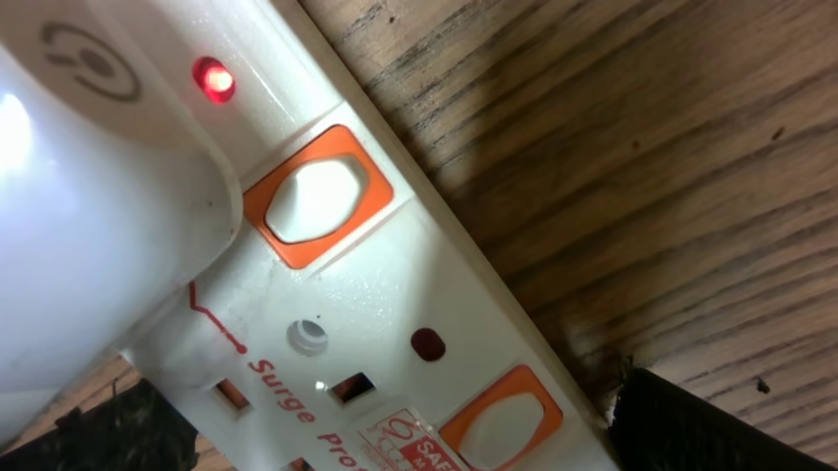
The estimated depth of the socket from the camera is 7.4 centimetres.
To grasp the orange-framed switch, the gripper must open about 1.5 centimetres.
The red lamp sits 6.4 centimetres from the camera.
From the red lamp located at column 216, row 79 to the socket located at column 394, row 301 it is 4.5 centimetres.
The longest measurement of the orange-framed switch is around 2.2 centimetres.
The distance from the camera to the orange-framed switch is 6.9 centimetres.
